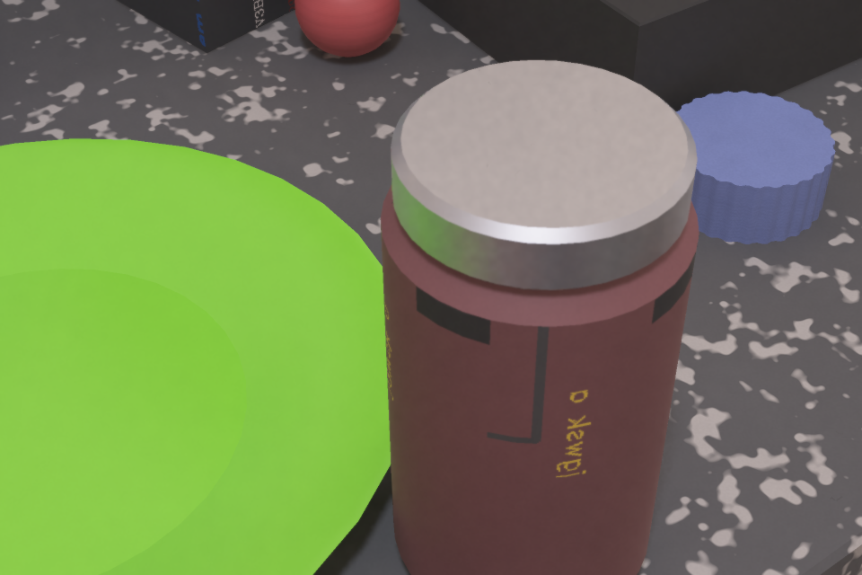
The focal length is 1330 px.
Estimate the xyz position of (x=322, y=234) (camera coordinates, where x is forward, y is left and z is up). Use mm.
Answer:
(404, 33, 16)

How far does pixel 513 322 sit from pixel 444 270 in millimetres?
17

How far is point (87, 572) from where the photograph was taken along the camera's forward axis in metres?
0.330

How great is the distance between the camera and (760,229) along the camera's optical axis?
425mm

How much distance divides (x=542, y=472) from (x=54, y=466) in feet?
0.483

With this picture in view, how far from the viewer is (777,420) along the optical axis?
1.219ft

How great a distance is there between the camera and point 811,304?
40.7 cm

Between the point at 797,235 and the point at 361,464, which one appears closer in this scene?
the point at 361,464

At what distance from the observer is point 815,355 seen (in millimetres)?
390

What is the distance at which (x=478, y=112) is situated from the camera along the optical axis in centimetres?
26.6

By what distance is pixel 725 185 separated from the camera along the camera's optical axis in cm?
41.6

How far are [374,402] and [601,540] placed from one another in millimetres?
80

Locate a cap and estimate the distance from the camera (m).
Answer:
[757, 166], 0.421 m

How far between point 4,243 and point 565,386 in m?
0.228

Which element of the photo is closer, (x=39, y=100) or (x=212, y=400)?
(x=212, y=400)

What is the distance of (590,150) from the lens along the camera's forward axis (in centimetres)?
25.6

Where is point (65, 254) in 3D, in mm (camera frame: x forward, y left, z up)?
(418, 115, 10)

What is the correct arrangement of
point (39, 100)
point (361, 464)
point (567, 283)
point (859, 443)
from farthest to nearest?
point (39, 100)
point (859, 443)
point (361, 464)
point (567, 283)
